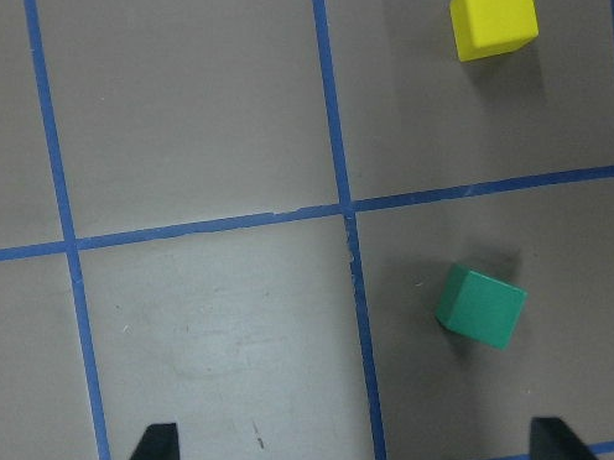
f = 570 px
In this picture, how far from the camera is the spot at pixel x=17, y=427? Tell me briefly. Depth: 19.8 inches.
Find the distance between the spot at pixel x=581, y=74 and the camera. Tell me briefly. It's roughly 18.8 inches from the lens.
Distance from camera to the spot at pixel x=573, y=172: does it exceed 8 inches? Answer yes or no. Yes.
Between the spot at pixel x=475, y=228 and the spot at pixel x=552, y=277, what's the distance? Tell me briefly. I'd say 3.1 inches.
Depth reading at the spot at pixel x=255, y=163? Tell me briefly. Somewhere near 19.1 inches.
